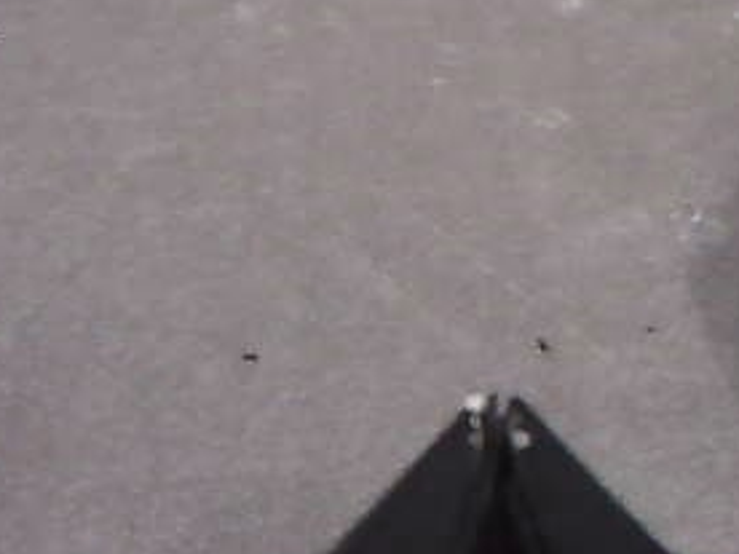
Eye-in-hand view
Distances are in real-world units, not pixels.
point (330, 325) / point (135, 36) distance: 174 mm
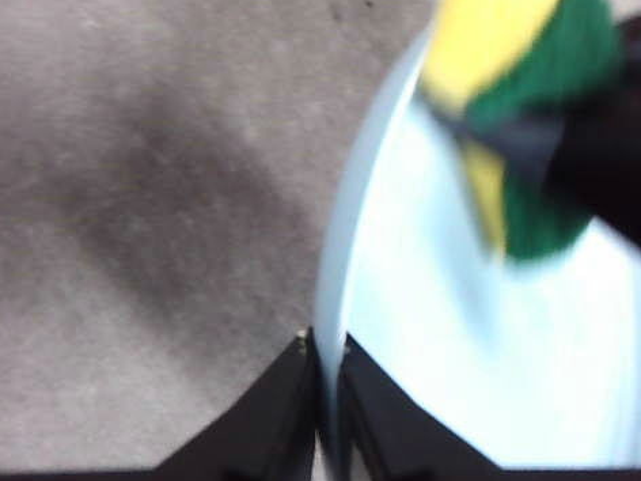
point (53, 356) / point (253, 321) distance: 77 mm
